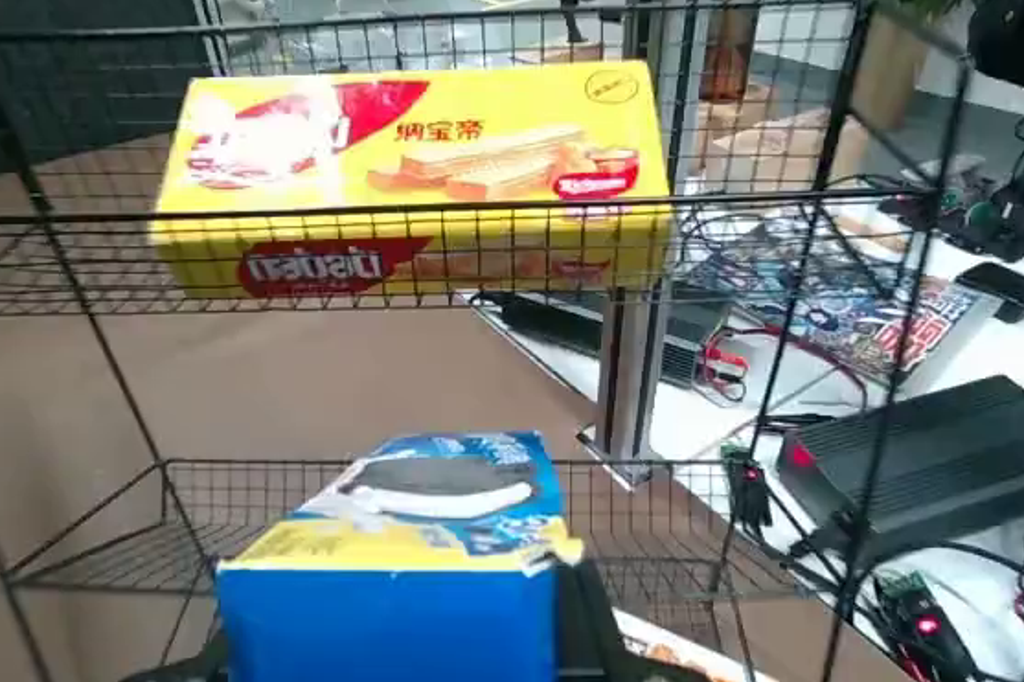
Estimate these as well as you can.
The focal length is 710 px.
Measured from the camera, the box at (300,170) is 280 millimeters away.
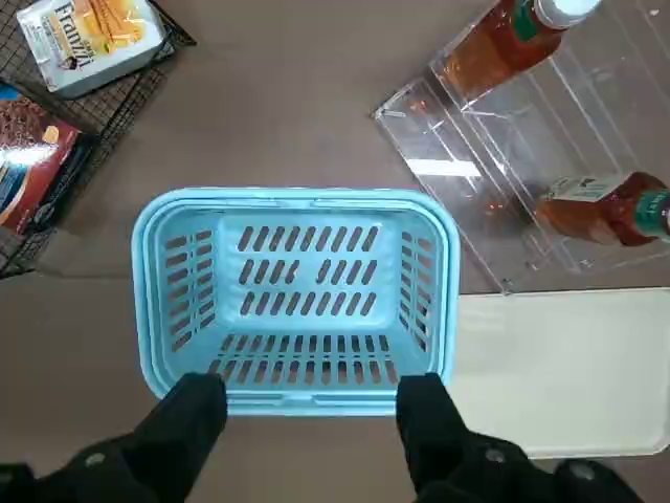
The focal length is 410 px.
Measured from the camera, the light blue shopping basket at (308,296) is 586 millimeters away.
